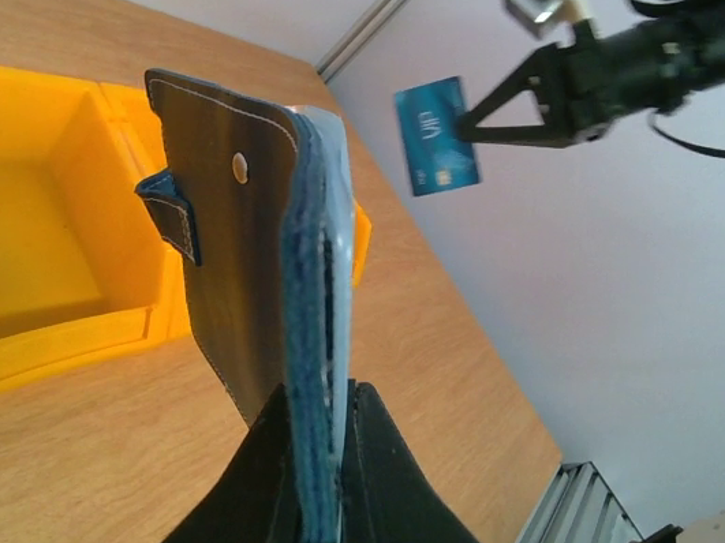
The forward distance from the fingertips along the tool axis to the yellow-orange bin near (49, 276) is 22 cm.
Compared with the fingertips, the yellow-orange bin near (49, 276) sits off to the side by 18 cm to the left.
